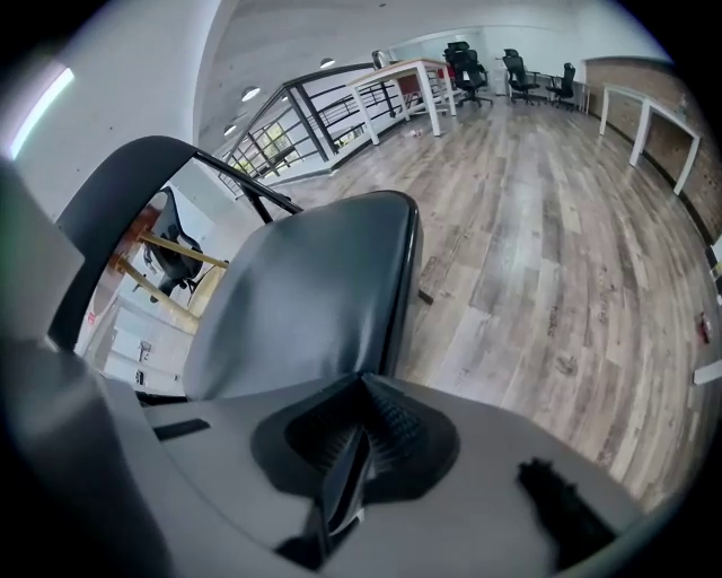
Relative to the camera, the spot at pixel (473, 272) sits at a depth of 0.51 m.
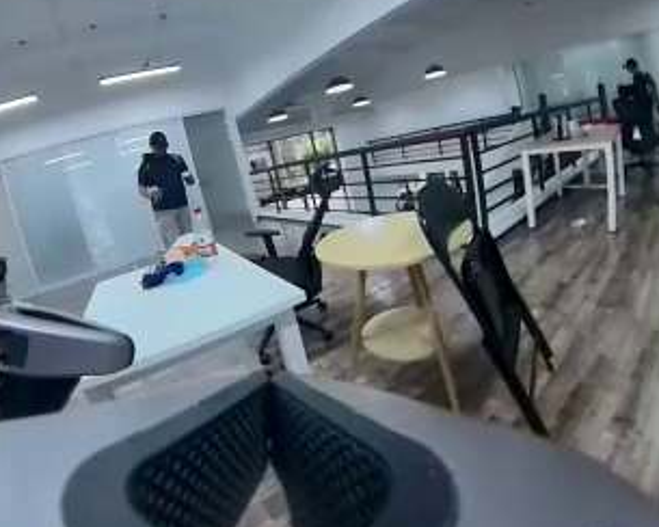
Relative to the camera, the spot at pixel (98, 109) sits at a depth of 4.09 m.
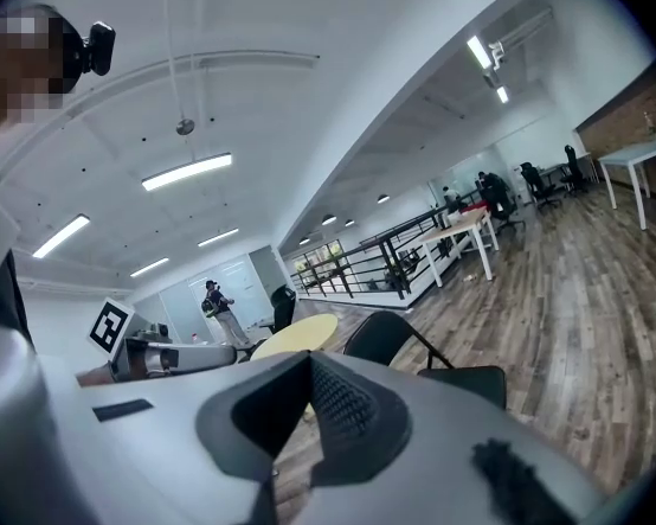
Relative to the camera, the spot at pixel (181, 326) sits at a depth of 4.40 m.
